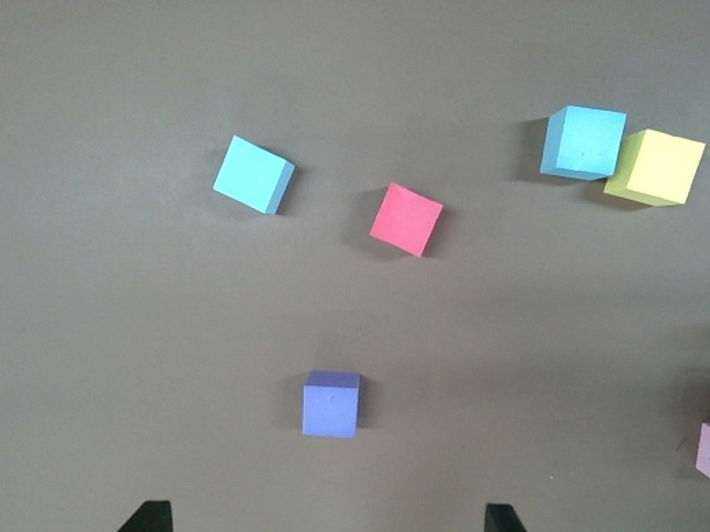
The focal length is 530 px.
The red block at (408, 220) less wide than 3.8 inches? Format: JSON Answer: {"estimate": true}
Estimate how far from the lens the red block at (408, 220) is. [inches] Roughly is fine. Format: JSON Answer: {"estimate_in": 22}
camera to the yellow block at (657, 167) distance pls
[inches] Roughly is fine. Format: JSON Answer: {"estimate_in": 21}
